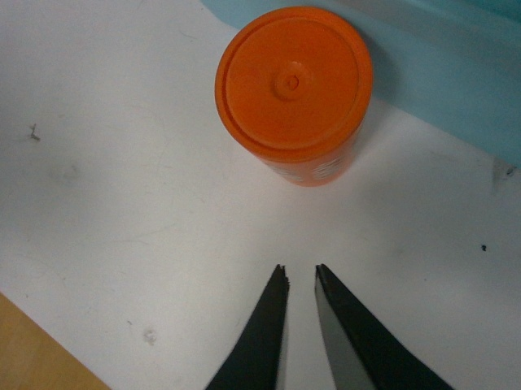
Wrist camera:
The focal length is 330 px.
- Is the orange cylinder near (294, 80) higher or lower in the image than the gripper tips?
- In the image, the orange cylinder near (294, 80) appears higher than the gripper tips.
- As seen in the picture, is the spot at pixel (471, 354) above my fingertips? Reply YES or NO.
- NO.
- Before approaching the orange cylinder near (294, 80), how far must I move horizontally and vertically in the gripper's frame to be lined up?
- Move 0.2 cm to the right and 5.1 cm up.
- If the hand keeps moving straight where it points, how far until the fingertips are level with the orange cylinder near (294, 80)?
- The orange cylinder near (294, 80) is 2.9 cm ahead.
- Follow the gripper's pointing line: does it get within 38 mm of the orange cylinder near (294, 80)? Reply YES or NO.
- NO.
